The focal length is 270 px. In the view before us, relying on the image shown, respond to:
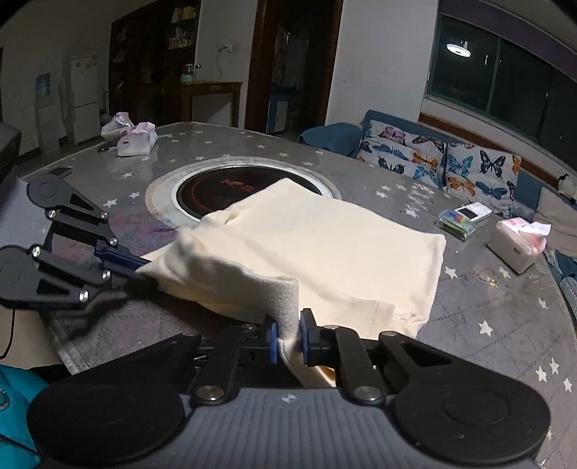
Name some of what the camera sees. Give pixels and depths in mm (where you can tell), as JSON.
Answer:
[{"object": "white tissue box", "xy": [516, 245], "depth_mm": 326}, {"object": "small clear box", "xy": [463, 218]}, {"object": "round black cooktop", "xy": [213, 191], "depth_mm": 422}]

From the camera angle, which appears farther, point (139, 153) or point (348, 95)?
point (348, 95)

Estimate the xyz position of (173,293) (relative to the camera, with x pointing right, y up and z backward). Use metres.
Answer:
(-0.095, -0.036, -0.205)

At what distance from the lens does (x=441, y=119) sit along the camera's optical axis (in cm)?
185.7

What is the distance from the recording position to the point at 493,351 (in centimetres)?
20.7

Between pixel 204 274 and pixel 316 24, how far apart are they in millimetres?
4153

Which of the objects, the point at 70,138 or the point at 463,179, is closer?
the point at 463,179

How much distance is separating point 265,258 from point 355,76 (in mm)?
2230

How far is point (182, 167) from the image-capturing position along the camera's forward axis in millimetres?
495

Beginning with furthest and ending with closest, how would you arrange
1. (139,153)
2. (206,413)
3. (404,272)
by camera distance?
(139,153), (404,272), (206,413)

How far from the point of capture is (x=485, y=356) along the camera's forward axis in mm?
202

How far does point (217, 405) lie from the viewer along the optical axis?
2.03 inches

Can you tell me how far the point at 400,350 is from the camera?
7.6cm

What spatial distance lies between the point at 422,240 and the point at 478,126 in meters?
2.438

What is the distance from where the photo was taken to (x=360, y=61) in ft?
5.778

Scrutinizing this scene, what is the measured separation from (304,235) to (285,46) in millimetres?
4051

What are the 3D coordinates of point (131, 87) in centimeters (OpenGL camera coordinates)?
(-239.2, 246.6, -299.2)

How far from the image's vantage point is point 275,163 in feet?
1.827
